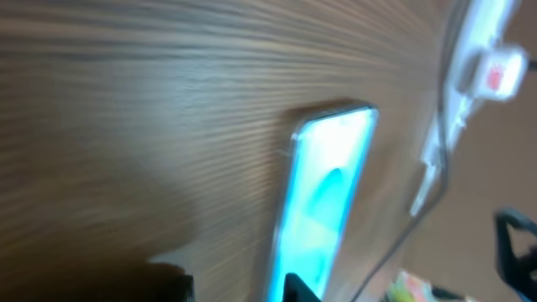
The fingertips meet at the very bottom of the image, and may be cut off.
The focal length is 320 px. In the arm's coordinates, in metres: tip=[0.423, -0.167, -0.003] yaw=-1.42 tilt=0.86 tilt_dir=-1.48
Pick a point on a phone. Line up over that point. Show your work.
Phone: at (331, 137)
Where the gripper would land: (207, 270)
Error right in the image ≈ 0.070 m
Error up in the image ≈ 0.027 m
Image right, in the arm's axes = (cos(yaw), sin(yaw)) = (cos(-1.42), sin(-1.42)) = (0.150, -0.989)
Image up, in the arm's axes = (-sin(yaw), cos(yaw)) = (0.989, 0.150)
Move = error right * image right + error up * image up = 0.070 * (0.150, -0.989) + 0.027 * (0.989, 0.150) = (0.037, -0.065) m
Target = tip + move = (0.423, -0.167) + (0.037, -0.065) = (0.460, -0.232) m
Distance to move = sqrt(0.037^2 + (-0.065)^2) = 0.075 m
Lined up already (within 0.02 m)? 0.075 >= 0.02, so no
